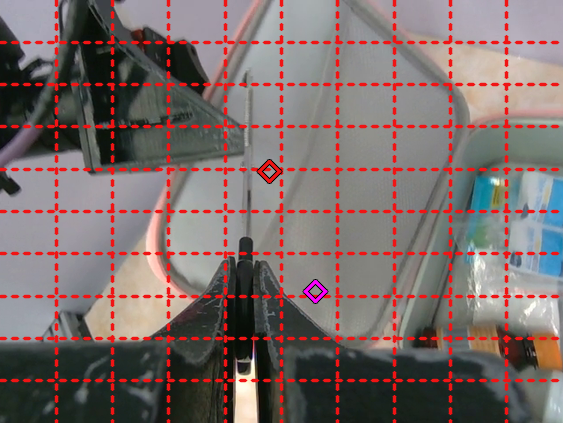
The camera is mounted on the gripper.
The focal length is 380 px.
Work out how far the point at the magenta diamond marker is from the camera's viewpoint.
It's 28.3 centimeters away.
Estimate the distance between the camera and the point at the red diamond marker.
Maybe 25.6 centimeters.
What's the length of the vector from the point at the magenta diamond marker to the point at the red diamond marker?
Best guess: 9.6 centimeters.
